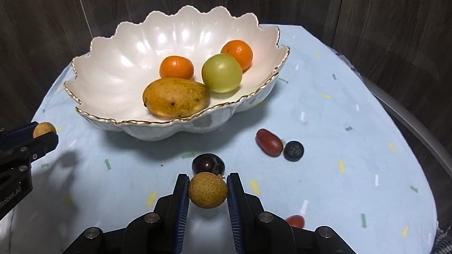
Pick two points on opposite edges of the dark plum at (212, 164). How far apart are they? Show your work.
True size ≈ 2.8 cm
Edge pixels: (192, 164), (224, 164)
Apparent size = 224 − 192 = 32 px
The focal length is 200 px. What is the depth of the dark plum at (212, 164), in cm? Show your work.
Depth = focal length × true size ÷ apparent size = 200 × 2.8 ÷ 32 = 17.5 cm
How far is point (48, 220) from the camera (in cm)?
14.9
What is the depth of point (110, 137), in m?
0.222
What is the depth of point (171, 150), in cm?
20.6
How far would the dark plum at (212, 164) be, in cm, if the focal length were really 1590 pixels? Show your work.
Depth = focal length × true size ÷ apparent size = 1590 × 2.8 ÷ 32 = 139.1 cm
